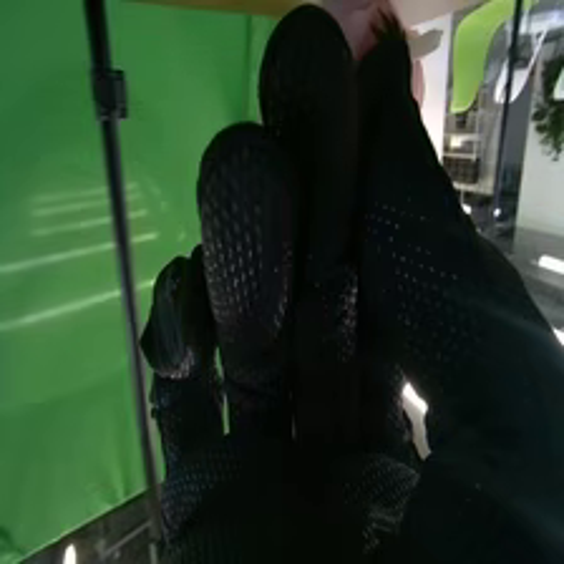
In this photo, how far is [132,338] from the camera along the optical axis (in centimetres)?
39.4

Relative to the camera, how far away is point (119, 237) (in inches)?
14.39

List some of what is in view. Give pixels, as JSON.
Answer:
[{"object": "pink bloom", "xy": [363, 21]}]
